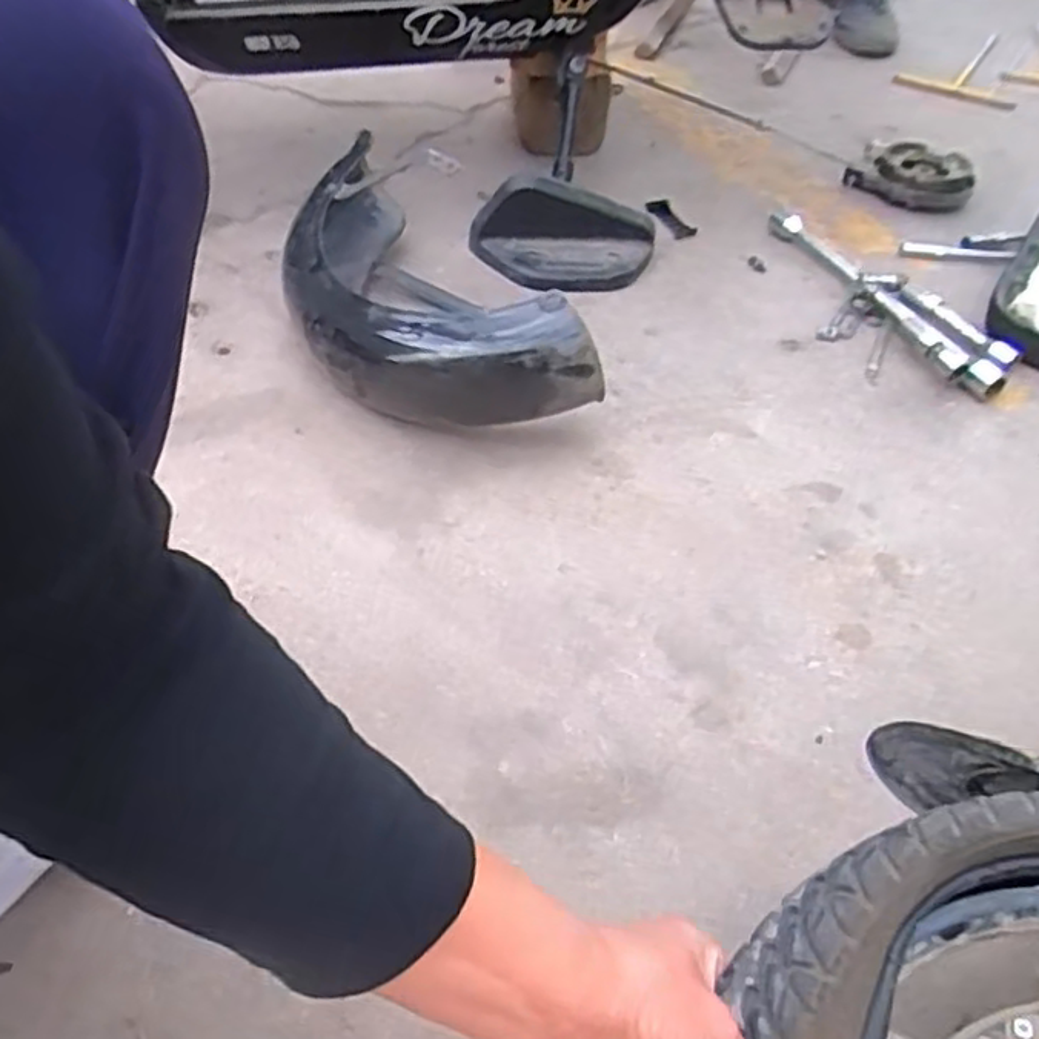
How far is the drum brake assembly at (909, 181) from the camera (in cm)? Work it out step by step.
Endpoints: (847, 166), (969, 200)
True span ≈ 16.0 cm
Span in the image = √((969 − 847)² + (200 − 166)²) = 127 px
Focal length ≈ 890 px
Distance from the camera = focal length × true span / span in the image = 890 × 16.0 / 127 = 112.1 cm
